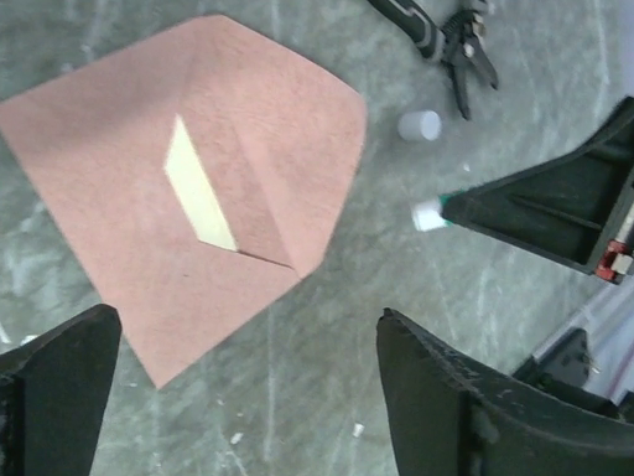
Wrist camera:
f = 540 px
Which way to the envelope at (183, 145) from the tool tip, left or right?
Left.
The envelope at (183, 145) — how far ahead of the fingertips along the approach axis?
5.6in.
